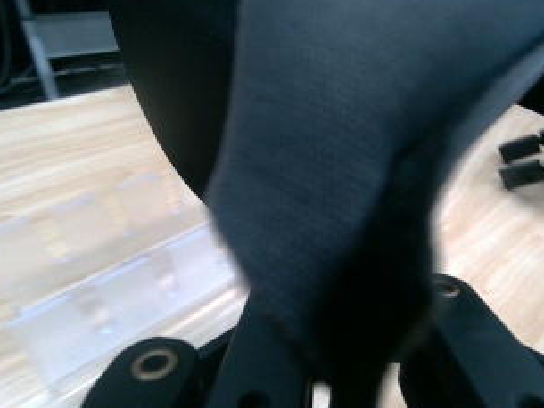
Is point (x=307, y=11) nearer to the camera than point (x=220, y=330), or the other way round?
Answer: point (x=307, y=11)
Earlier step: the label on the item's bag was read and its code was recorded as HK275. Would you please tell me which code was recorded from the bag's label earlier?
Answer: The code recorded from the bag's label was HK275.
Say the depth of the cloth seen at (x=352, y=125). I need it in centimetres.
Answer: 6.3cm
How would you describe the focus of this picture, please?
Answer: Blurry, with soft focus
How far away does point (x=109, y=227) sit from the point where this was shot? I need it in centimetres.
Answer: 28.8cm
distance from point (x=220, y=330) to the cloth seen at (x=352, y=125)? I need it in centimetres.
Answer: 21.7cm
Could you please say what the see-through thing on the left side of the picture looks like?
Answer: It looks like a clear plastic tray or container with several compartments.
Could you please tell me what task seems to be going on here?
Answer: Gripping or lifting dark fabric
